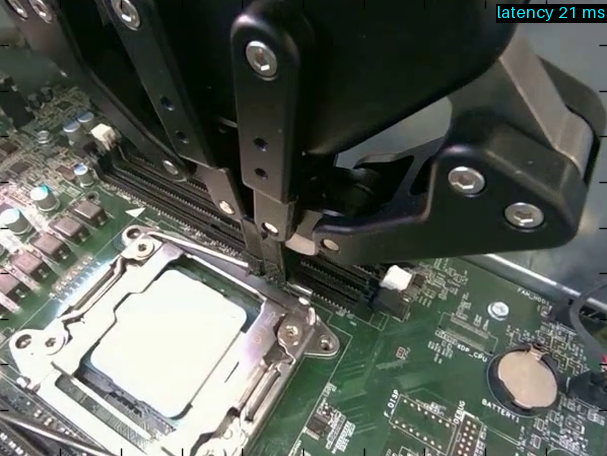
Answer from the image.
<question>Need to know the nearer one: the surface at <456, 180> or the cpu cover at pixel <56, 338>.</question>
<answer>surface at <456, 180></answer>
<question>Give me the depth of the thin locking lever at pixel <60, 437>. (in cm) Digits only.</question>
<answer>12.5</answer>
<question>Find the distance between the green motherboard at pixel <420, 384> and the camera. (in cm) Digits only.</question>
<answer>14.0</answer>
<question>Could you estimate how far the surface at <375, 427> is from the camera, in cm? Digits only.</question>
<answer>13.1</answer>
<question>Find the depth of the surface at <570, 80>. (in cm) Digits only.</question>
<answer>7.7</answer>
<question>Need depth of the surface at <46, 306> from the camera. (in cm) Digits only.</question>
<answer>15.1</answer>
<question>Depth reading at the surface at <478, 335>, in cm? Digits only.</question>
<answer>15.1</answer>
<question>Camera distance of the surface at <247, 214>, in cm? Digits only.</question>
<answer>12.8</answer>
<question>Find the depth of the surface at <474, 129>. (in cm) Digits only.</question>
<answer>6.7</answer>
